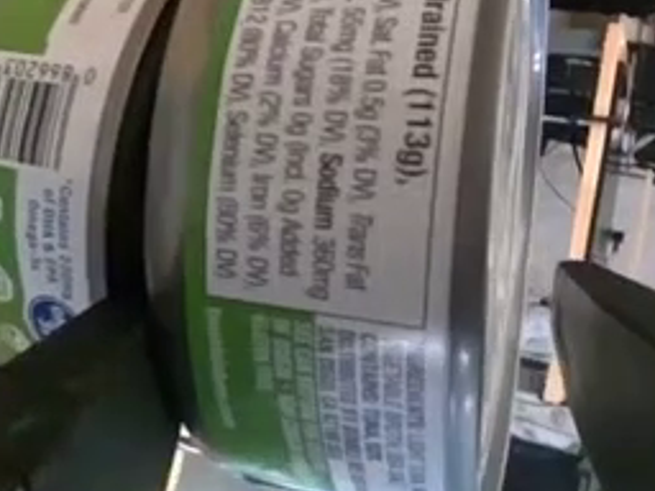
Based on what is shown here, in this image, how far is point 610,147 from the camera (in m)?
2.705

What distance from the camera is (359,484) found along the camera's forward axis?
0.306ft

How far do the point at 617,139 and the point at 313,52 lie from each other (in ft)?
9.525

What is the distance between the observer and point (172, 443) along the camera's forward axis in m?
0.098

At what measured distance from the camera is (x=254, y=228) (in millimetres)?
83

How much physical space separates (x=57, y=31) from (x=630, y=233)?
345.8 centimetres

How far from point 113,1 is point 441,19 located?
40mm

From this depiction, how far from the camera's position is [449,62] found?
7.9 cm

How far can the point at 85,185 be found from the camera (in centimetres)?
9.3

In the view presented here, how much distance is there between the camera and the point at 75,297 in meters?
0.098

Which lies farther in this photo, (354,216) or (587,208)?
(587,208)

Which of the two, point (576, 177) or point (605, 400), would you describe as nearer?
point (605, 400)

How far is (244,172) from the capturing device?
0.272ft

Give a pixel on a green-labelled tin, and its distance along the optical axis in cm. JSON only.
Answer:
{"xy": [346, 193], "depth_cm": 8.0}

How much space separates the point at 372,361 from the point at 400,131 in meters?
0.022

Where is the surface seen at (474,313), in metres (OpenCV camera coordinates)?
(0.014, 0.006, 0.080)

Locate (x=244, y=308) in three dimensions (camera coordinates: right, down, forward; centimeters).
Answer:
(-0.8, 0.6, 8.5)

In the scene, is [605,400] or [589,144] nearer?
[605,400]
